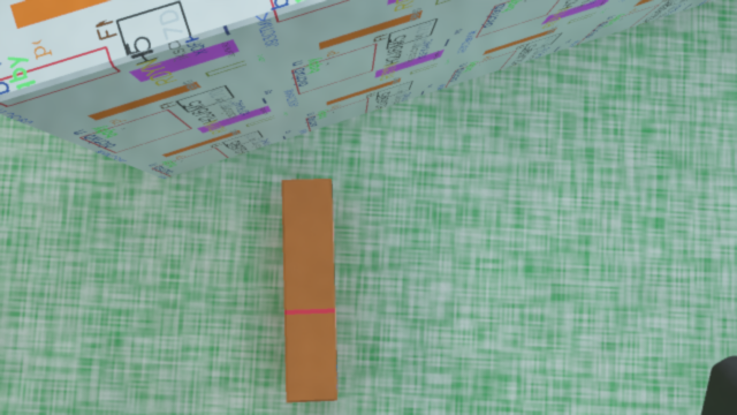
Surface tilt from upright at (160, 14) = 90 degrees
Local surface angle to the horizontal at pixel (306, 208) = 0 degrees
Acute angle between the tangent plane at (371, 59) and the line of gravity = 0 degrees
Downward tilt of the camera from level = 85 degrees
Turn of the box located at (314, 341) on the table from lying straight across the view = 88 degrees
